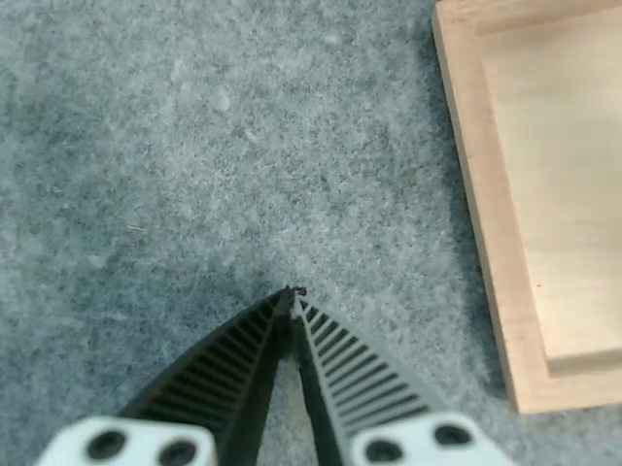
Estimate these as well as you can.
What's the depth to point (182,196) in mm?
=> 143 mm
What's the distance to point (96,20) from the camera position in mm?
=> 154 mm
Along the viewing direction, how far away is point (18,318) in mm?
=> 145 mm
quick q: point (177,326) under 60 mm from the cam?
=> no
How distant is point (202,116) from point (261,137) in mm?
=> 22 mm
Checking: how far is point (202,116) from my camera right now in mm?
=> 145 mm
Quick sanity check: point (261,137) more than 310 mm out from the camera?
=> no
